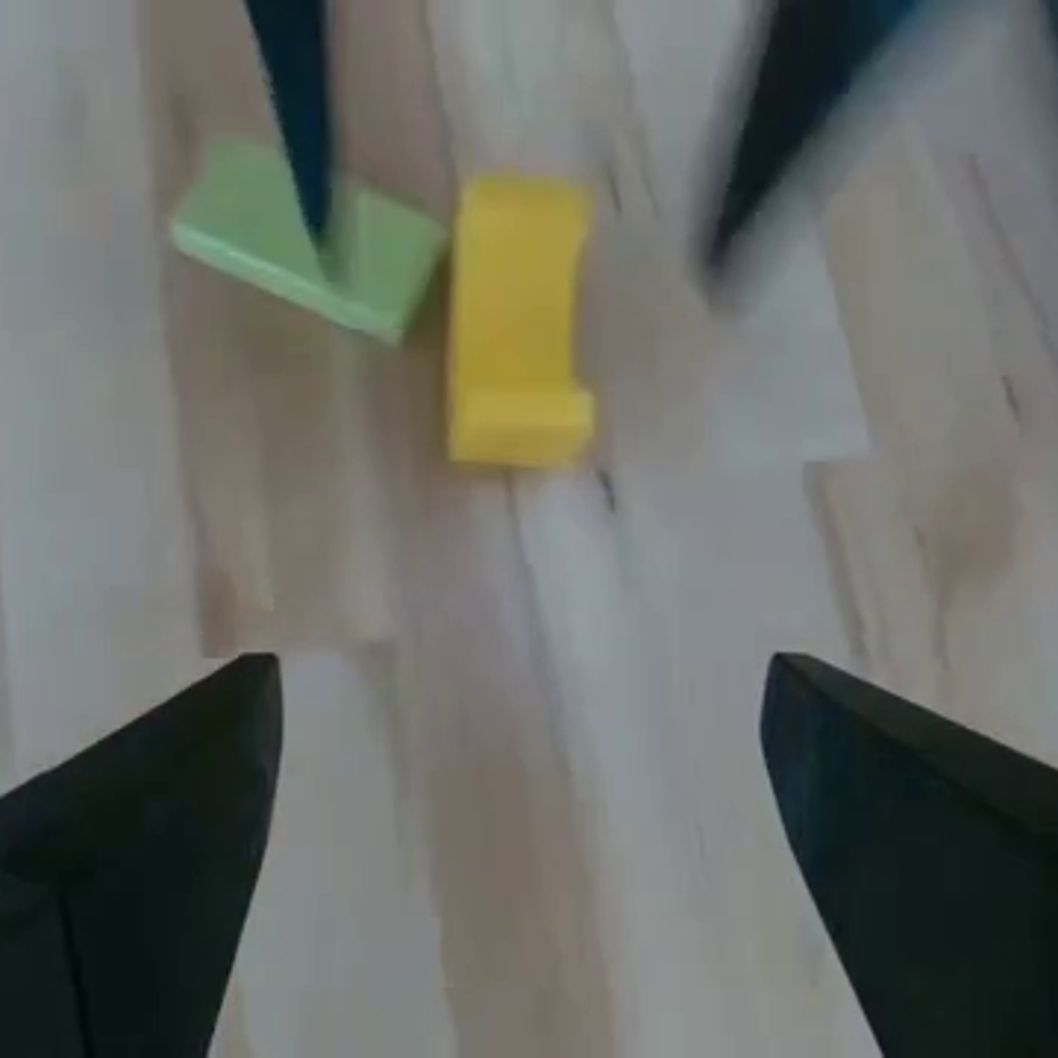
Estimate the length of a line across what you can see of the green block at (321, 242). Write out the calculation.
Physical span ≈ 6.1 cm
Edge pixels: (195, 185), (425, 289)
Apparent span = √((425 − 195)² + (289 − 185)²) = 252 px
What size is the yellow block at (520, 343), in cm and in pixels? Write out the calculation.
Physical span ≈ 6.7 cm
Edge pixels: (520, 177), (520, 465)
Apparent span = 465 − 177 = 288 px
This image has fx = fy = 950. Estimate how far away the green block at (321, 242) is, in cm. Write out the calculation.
Distance from the camera = focal length × physical span / apparent span = 950 × 6.1 / 252 = 23.0 cm
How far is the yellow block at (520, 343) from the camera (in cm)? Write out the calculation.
Distance from the camera = focal length × physical span / apparent span = 950 × 6.7 / 288 = 22.1 cm
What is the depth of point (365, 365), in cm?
23.7
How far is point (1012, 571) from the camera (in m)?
0.245
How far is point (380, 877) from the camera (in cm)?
21.1
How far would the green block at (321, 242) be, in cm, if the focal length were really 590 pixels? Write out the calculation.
Distance from the camera = focal length × physical span / apparent span = 590 × 6.1 / 252 = 14.3 cm
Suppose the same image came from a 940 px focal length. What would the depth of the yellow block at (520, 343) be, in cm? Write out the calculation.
Distance from the camera = focal length × physical span / apparent span = 940 × 6.7 / 288 = 21.9 cm
